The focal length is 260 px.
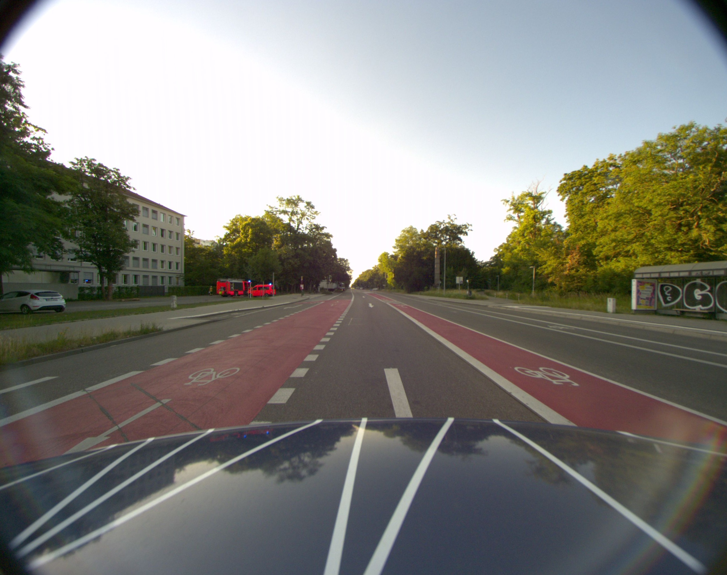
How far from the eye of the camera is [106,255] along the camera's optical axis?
30.8 meters

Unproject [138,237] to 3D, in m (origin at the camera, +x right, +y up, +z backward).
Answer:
(-41.53, 9.62, -46.88)

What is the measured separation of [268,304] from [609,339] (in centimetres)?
2365

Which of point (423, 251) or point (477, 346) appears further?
point (423, 251)

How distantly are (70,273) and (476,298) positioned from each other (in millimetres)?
52438

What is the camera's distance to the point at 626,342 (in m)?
8.21

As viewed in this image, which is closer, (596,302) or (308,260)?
(596,302)

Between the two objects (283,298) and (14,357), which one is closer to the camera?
(14,357)

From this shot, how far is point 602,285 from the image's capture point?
24979 mm

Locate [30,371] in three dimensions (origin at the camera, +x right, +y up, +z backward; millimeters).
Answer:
(-7499, -1805, -5719)

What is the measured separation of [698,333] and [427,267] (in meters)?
55.6

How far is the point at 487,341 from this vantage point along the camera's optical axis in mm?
7979

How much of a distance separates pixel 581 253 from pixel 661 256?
21.7ft

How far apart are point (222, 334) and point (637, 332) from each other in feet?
54.7

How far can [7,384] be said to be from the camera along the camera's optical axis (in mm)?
4903

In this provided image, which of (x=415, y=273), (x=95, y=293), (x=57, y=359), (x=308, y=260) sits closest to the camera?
(x=57, y=359)

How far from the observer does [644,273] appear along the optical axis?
15.2m

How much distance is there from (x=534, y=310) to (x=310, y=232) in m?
50.4

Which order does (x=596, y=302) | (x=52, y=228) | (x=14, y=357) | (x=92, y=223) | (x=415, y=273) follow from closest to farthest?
(x=14, y=357) < (x=52, y=228) < (x=596, y=302) < (x=92, y=223) < (x=415, y=273)

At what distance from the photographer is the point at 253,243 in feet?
186

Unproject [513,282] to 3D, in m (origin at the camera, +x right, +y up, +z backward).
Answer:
(28.88, 1.44, -49.50)

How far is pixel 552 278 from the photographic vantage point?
3213 cm

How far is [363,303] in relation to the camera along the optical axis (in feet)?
85.4
